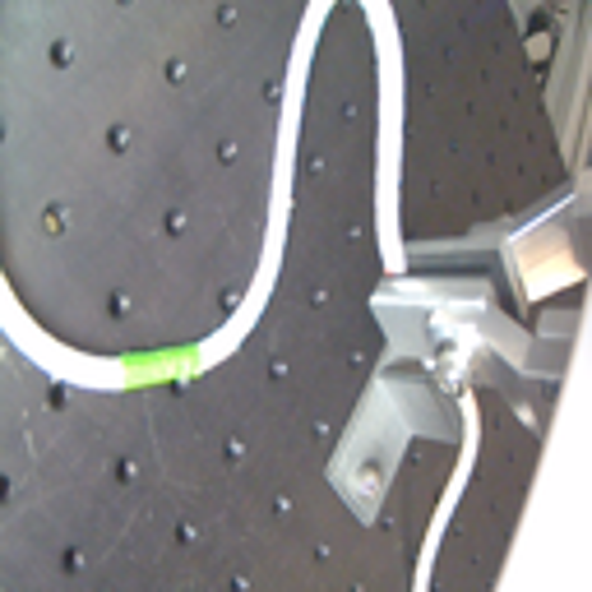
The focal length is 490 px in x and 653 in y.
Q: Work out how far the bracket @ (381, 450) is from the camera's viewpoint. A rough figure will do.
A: 19 cm from the camera.
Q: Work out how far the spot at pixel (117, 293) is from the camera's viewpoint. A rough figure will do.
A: 13 cm from the camera.
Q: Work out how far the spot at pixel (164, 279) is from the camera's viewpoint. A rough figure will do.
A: 14 cm from the camera.
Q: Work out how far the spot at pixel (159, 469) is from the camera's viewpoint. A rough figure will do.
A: 13 cm from the camera.
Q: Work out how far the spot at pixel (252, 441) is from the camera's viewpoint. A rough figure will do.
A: 15 cm from the camera.
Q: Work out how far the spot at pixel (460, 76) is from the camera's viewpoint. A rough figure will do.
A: 23 cm from the camera.
